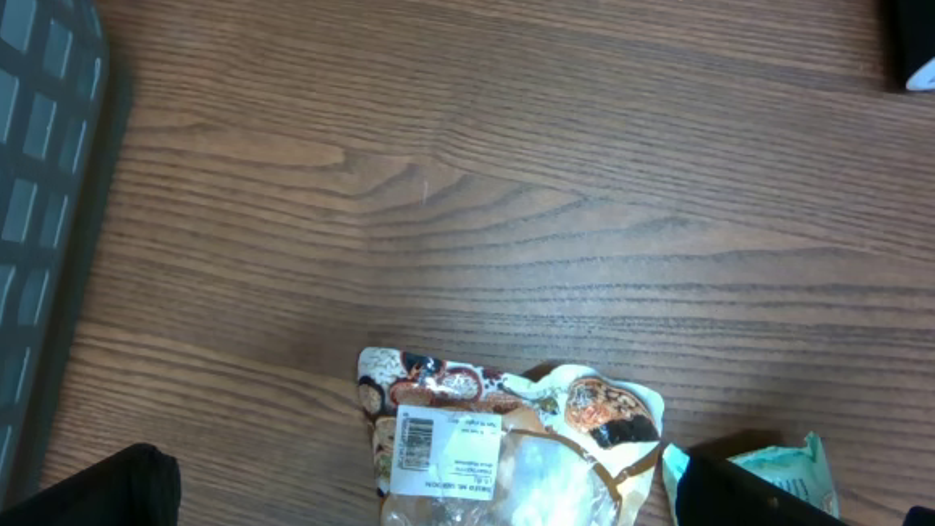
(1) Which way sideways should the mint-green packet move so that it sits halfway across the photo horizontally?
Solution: Left.
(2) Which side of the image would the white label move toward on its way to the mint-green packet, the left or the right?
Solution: Right.
